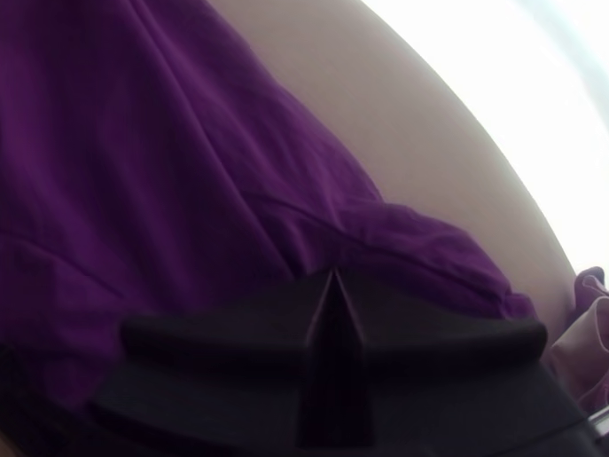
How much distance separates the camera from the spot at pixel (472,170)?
Approximately 217mm.

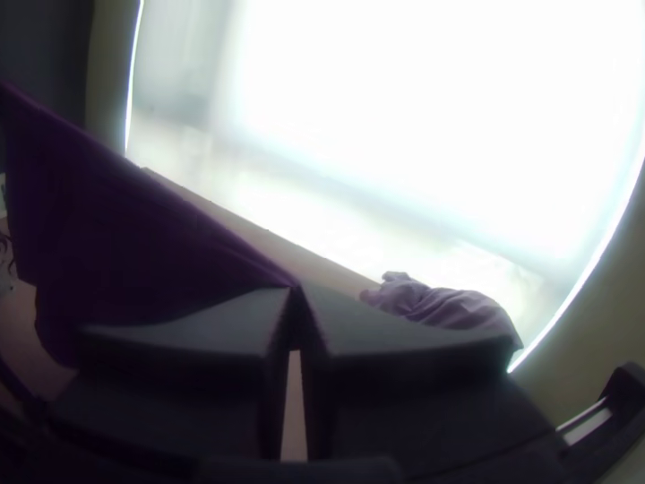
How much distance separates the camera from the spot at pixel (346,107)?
Approximately 774mm.

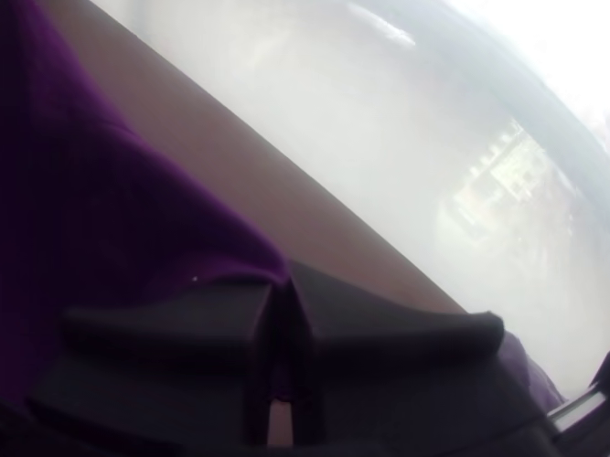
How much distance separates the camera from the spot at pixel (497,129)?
Approximately 303mm.

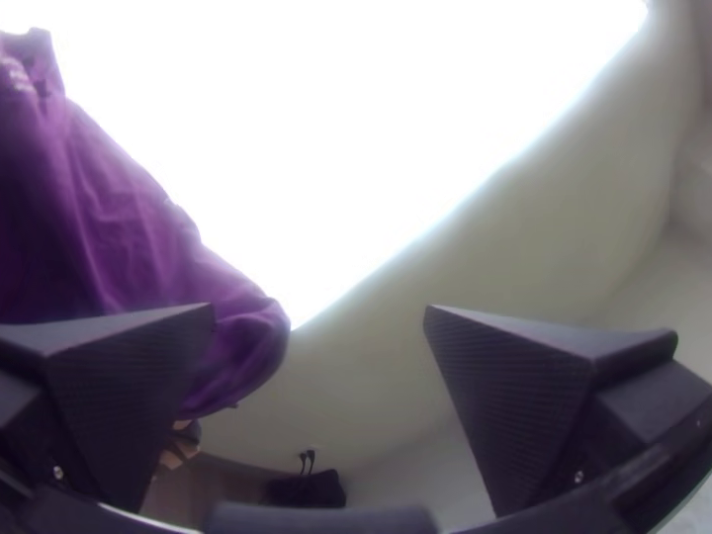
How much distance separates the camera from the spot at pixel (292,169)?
Approximately 493mm.

